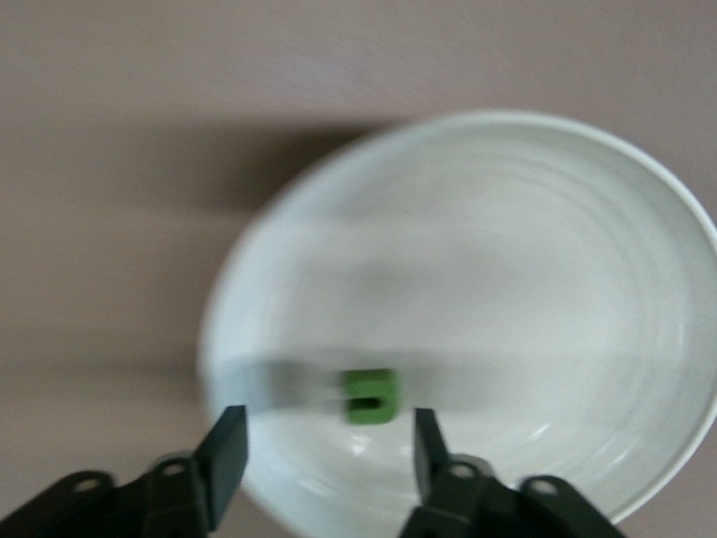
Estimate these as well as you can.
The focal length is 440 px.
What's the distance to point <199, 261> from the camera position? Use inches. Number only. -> 7
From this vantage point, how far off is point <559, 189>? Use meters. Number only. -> 0.16
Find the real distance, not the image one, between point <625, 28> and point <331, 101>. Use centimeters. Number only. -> 10
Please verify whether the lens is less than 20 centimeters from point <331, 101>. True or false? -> True.
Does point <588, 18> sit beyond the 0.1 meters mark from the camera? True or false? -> True.
